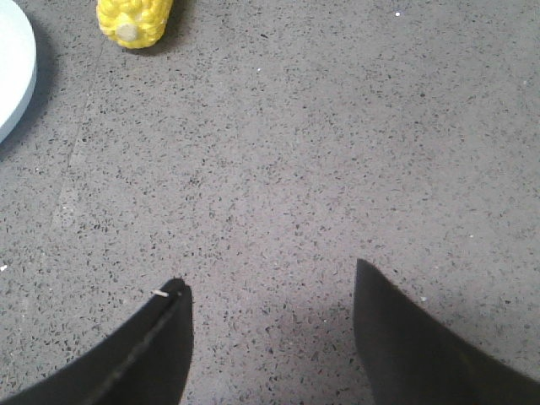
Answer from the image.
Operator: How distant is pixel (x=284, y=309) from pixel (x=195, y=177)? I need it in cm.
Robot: 10.1 cm
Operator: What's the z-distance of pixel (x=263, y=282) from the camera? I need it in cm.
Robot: 23.7 cm
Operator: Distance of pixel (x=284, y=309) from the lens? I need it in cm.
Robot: 22.9 cm
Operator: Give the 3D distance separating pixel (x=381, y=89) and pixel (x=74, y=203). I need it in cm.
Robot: 22.1 cm
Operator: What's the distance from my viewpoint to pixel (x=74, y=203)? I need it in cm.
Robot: 26.2 cm
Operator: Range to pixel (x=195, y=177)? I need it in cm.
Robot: 26.8 cm
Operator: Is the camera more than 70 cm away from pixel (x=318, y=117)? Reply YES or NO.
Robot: NO
